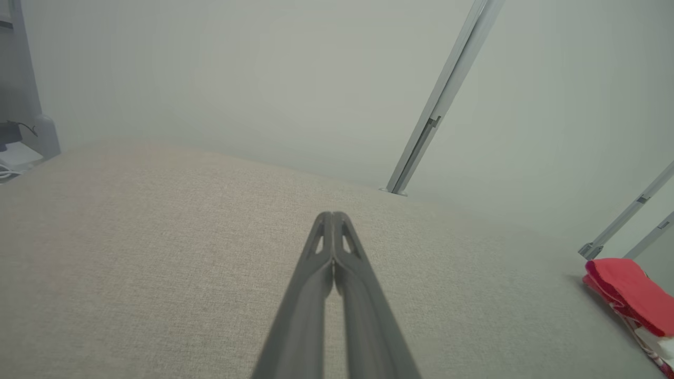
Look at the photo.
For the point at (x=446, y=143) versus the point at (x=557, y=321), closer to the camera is the point at (x=557, y=321).
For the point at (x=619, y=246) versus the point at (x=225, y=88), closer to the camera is the point at (x=225, y=88).
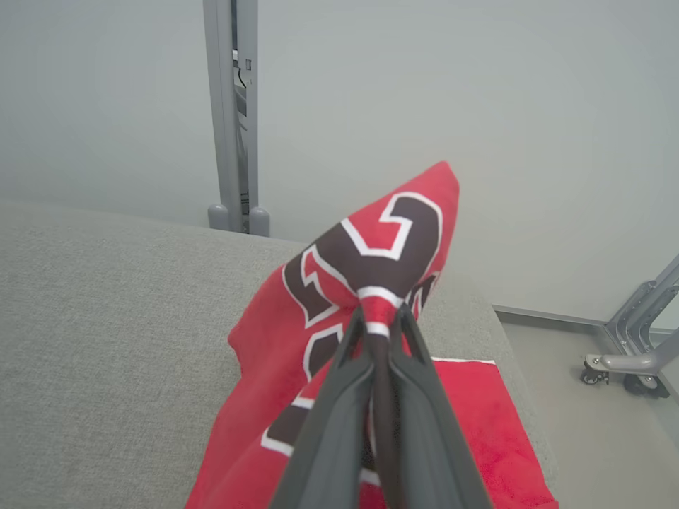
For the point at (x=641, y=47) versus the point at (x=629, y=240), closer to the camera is the point at (x=641, y=47).
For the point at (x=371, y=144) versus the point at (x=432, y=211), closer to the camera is the point at (x=432, y=211).
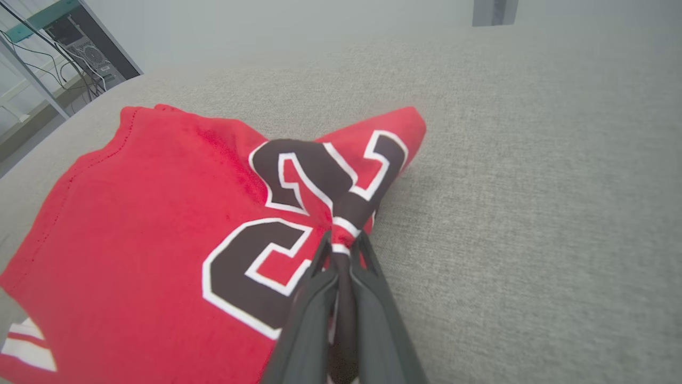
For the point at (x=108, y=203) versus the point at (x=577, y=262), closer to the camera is the point at (x=577, y=262).
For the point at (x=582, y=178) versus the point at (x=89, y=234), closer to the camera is the point at (x=582, y=178).
